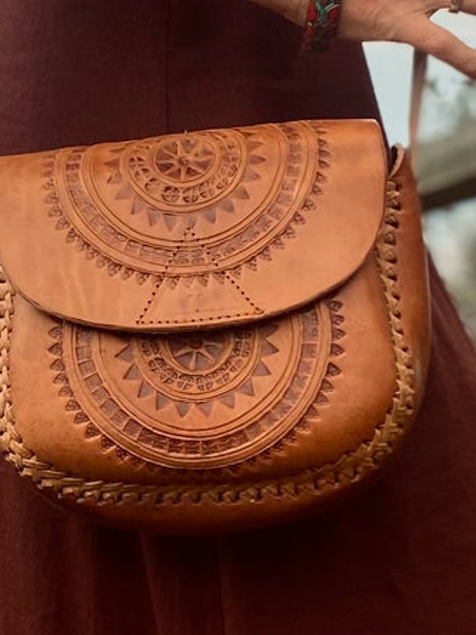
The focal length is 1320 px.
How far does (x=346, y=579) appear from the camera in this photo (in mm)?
946

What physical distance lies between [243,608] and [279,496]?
13 cm

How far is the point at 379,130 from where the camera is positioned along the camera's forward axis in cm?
88

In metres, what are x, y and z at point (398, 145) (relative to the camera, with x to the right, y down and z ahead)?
(0.11, -0.12, 0.89)

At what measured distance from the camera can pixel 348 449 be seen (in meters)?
0.83

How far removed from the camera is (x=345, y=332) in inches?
33.2

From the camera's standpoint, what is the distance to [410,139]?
883mm

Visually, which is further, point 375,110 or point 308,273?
point 375,110

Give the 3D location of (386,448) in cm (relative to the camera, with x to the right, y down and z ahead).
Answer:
(9, 8, 83)

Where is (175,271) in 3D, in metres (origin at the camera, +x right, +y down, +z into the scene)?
(-0.04, -0.03, 0.86)

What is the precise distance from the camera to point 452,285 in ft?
10.6

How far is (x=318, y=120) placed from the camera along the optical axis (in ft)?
2.98

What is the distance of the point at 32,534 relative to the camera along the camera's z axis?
965 millimetres

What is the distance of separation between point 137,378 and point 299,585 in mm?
205

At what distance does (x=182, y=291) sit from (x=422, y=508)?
9.9 inches

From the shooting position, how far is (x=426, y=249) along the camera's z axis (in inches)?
37.5

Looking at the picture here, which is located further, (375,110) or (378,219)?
(375,110)

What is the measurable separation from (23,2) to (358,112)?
0.27 meters

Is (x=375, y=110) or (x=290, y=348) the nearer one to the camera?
(x=290, y=348)

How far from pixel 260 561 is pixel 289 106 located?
33 cm

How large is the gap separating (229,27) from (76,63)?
4.5 inches
